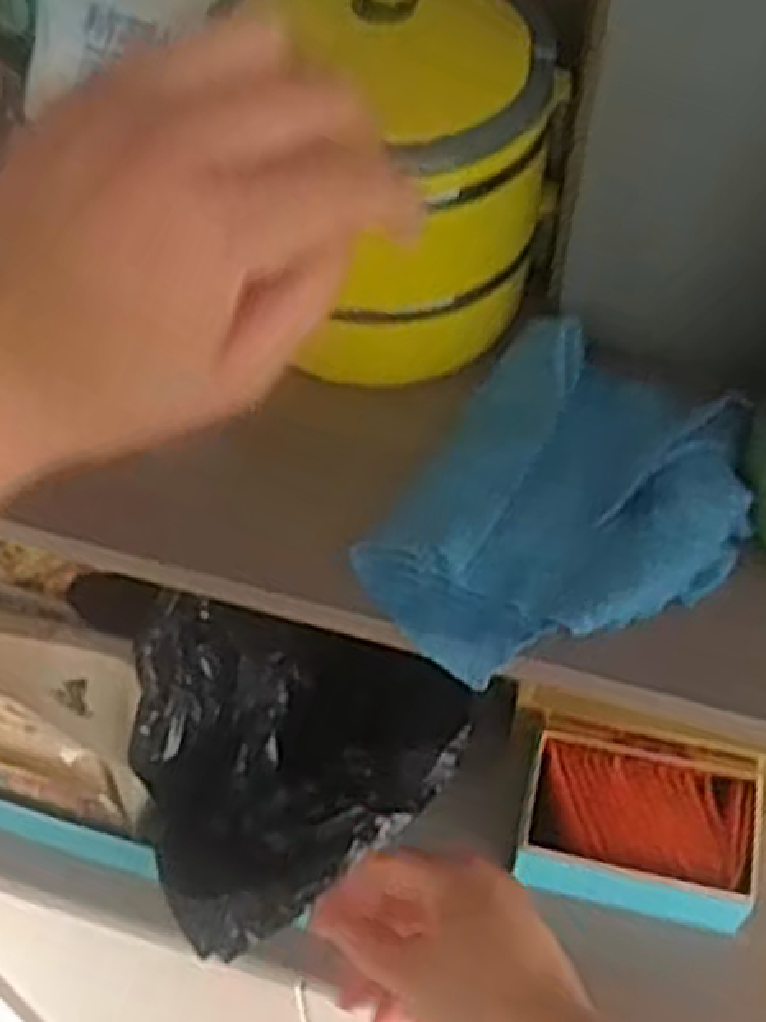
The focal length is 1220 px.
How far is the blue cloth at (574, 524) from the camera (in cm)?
50.1
